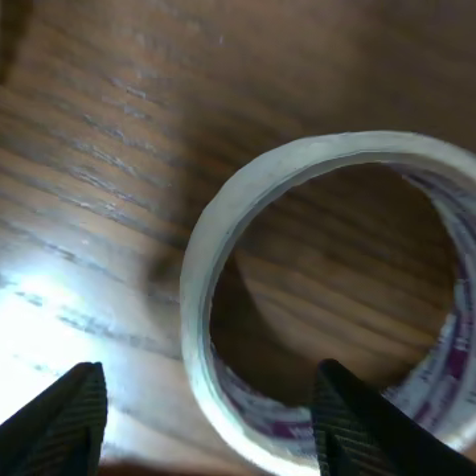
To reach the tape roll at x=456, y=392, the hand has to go right.
